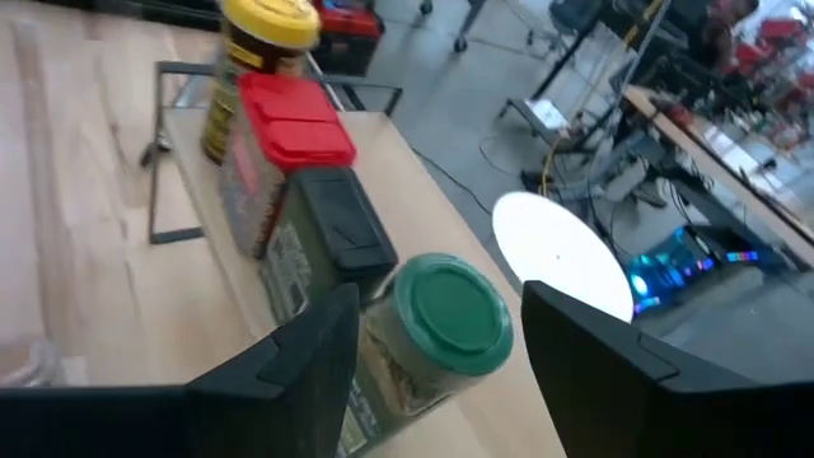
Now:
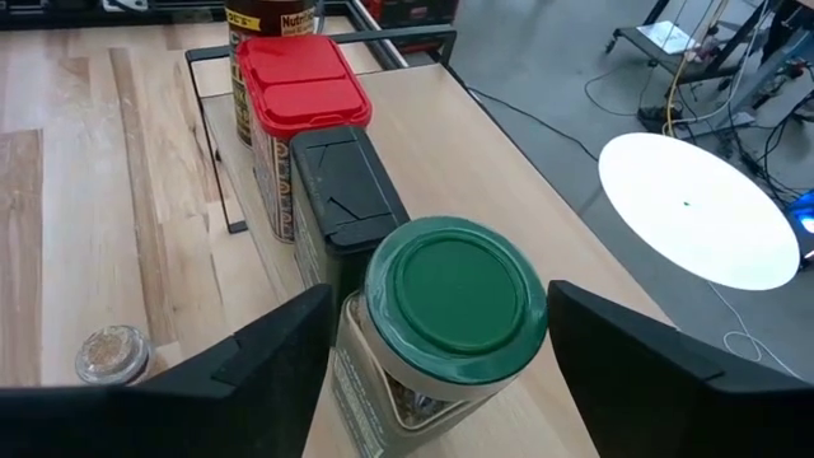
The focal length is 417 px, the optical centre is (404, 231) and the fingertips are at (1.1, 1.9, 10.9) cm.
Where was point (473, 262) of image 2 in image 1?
[463, 289]
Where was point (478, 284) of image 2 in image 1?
[469, 305]
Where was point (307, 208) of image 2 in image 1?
[308, 232]
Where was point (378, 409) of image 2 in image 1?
[377, 401]
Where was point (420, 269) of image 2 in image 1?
[430, 291]
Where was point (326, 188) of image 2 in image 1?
[329, 219]
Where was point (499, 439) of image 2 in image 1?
[434, 442]
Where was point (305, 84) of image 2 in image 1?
[302, 123]
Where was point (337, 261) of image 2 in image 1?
[337, 281]
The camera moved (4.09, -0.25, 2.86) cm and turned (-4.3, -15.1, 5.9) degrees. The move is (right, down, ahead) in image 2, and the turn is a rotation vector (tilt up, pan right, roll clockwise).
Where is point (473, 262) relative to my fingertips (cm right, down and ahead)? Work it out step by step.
Match in image 1: (463, 289)
Lens distortion: small
With the camera's turn undone = (463, 289) rotated by (4.3, 15.1, -5.9) degrees = (586, 248)
Disparity in x = 586 - 473 = 113 px
Pixels from centre = 586 - 404 = 182 px
Depth = (focal length * move right - pixels from centre * move ahead) / disparity = (417 * 4.09 - 182 * 2.86) / 113 = (1705.53 - 520.52) / 113 = 1185.01 / 113 = 10.5 cm
Right of the camera = (x - centre x) * depth / focal length = (473 - 404) * 10.5 / 417 = 1.7 cm
Down from the camera = (y - centre y) * depth / focal length = (262 - 231) * 10.5 / 417 = 0.8 cm
From the fingertips = (right, down, depth) - fingertips = (1.7, 0.8, 10.5) - (1.1, 1.9, 10.9) = (0.6, -1.1, -0.4) cm
Between the fingers? maybe
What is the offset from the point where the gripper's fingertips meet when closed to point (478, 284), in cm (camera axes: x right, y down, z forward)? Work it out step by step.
Match in image 1: (469, 305)
Lens distortion: small
With the camera's turn undone = (469, 305) rotated by (4.3, 15.1, -5.9) degrees = (594, 264)
Disparity in x = 594 - 478 = 116 px
Pixels from centre = 594 - 404 = 190 px
Depth = (focal length * move right - pixels from centre * move ahead) / disparity = (417 * 4.09 - 190 * 2.86) / 116 = (1705.53 - 543.4) / 116 = 1162.13 / 116 = 10.0 cm
Right of the camera = (x - centre x) * depth / focal length = (478 - 404) * 10.0 / 417 = 1.8 cm
Down from the camera = (y - centre y) * depth / focal length = (284 - 231) * 10.0 / 417 = 1.3 cm
From the fingertips = (right, down, depth) - fingertips = (1.8, 1.3, 10.0) - (1.1, 1.9, 10.9) = (0.7, -0.6, -0.9) cm
Between the fingers? yes
